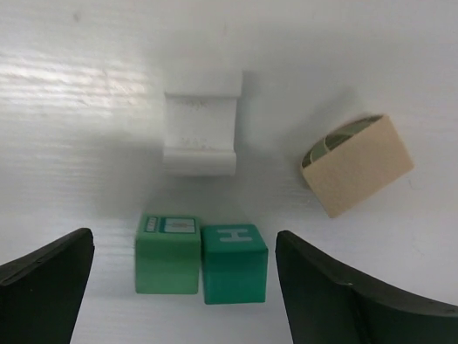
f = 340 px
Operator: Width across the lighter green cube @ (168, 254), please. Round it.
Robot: 3cm
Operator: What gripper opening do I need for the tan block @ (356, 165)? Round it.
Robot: 4cm
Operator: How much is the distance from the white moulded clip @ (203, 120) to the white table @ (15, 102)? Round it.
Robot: 9cm
